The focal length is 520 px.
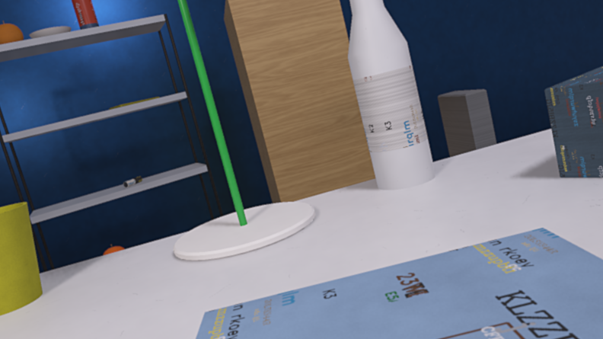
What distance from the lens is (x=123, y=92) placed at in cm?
246.6

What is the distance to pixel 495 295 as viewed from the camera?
22.4cm

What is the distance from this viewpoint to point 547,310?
20.2 centimetres

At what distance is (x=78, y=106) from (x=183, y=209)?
2.294ft

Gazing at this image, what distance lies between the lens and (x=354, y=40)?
504mm

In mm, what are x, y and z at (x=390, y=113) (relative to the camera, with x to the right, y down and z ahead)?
(86, -54, 499)

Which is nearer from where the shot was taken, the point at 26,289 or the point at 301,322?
the point at 301,322

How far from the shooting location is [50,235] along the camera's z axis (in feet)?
7.79

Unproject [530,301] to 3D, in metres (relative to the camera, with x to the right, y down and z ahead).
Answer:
(0.093, 0.054, 0.212)

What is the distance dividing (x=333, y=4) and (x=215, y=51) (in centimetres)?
115.8

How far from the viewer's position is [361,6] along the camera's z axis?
0.50 m

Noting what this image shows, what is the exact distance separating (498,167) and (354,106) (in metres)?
1.18

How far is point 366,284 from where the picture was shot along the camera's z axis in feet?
0.88

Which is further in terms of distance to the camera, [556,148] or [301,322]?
[556,148]

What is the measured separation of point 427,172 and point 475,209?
0.405ft

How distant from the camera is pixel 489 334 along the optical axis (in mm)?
196

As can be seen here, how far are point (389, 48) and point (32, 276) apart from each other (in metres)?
0.38

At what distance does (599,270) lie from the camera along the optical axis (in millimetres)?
224

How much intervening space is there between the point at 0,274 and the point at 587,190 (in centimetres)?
46.3

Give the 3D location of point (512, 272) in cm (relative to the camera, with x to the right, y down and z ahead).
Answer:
(9.8, 4.8, 24.1)
